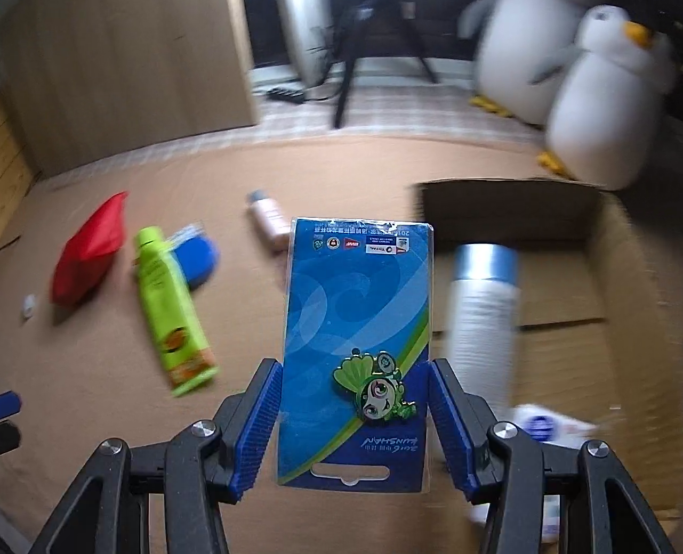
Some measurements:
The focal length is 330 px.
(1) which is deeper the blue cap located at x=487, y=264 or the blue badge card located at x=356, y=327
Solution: the blue cap
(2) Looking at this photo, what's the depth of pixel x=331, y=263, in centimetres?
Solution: 12 cm
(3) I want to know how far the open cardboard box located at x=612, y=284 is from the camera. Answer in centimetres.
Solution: 19 cm
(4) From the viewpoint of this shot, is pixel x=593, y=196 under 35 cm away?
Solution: yes
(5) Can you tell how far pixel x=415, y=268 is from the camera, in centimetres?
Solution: 12 cm
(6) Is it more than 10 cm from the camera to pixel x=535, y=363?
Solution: yes
